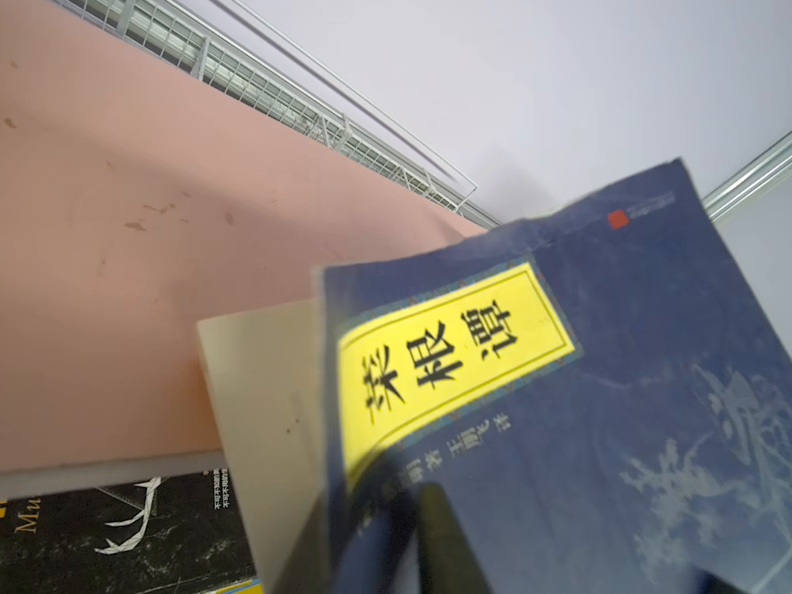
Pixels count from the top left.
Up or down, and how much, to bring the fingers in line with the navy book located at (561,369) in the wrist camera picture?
Up: 0.7 in

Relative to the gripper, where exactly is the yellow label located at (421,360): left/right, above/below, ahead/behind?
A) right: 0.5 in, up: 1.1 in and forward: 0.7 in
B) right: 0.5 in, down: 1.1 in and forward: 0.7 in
A)

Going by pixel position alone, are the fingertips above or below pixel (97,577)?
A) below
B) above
B)

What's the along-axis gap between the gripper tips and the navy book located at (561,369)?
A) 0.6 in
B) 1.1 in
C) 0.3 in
B)

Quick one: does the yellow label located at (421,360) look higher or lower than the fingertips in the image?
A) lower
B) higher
B)

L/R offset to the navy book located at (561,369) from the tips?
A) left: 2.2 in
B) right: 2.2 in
B)

